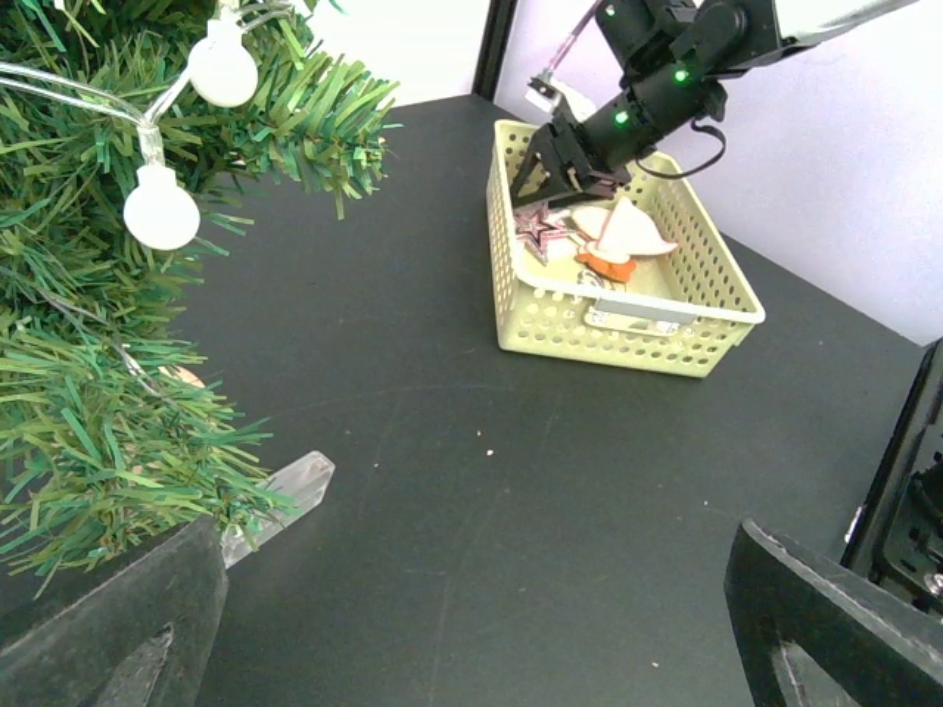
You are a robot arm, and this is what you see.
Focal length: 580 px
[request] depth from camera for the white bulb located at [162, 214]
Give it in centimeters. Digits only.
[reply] 13
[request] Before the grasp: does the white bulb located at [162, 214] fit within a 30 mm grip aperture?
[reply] yes
